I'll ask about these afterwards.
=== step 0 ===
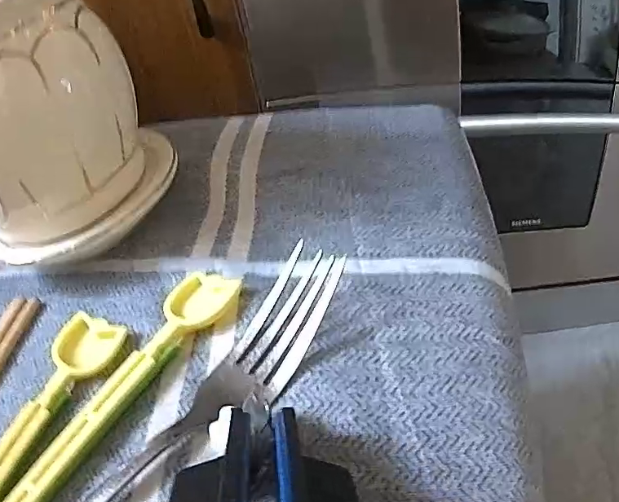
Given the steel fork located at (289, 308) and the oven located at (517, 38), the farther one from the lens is the oven.
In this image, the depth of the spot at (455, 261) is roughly 17.4 centimeters.
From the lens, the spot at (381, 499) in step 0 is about 11.3 centimeters away.
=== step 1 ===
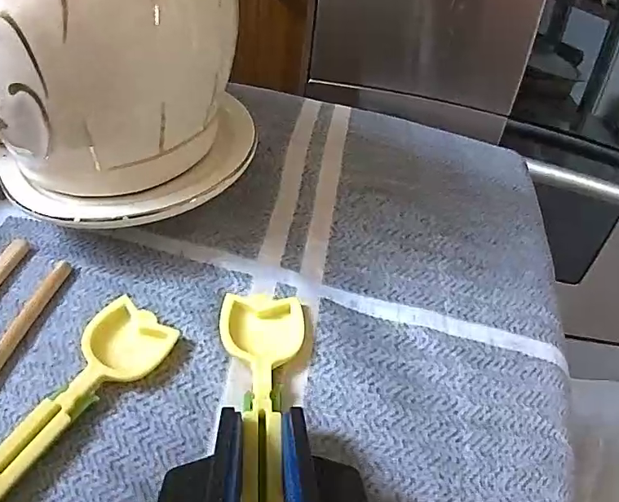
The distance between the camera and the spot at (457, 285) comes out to 17.2 centimeters.
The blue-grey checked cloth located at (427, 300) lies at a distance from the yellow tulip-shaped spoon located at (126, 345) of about 9.8 centimeters.
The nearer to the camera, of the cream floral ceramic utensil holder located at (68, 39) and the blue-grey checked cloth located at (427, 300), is the cream floral ceramic utensil holder.
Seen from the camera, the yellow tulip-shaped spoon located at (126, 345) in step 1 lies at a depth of 13.6 centimeters.
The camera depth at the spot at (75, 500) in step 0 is 11.9 centimeters.
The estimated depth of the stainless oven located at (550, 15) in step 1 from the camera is 38.3 centimeters.
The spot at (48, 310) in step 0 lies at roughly 18.5 centimeters from the camera.
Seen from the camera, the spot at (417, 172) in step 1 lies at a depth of 21.6 centimeters.
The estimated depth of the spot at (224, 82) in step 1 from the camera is 16.0 centimeters.
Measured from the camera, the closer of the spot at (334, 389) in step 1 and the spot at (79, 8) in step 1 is the spot at (79, 8) in step 1.
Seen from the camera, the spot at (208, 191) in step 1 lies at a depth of 16.0 centimeters.
